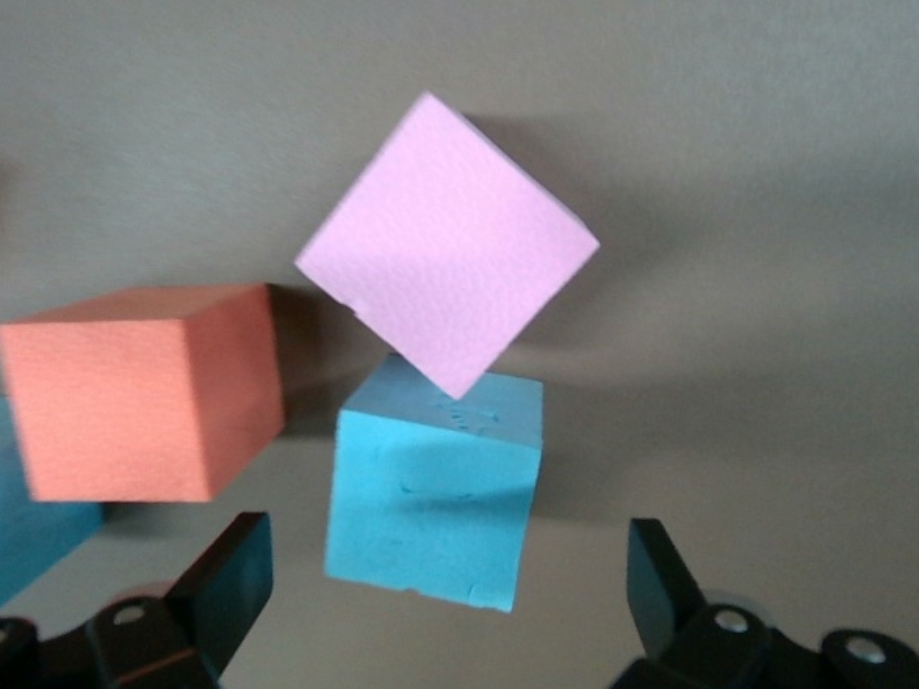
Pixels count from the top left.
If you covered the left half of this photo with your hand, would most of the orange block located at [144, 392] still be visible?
no
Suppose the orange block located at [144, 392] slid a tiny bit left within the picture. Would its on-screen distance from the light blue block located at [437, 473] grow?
yes
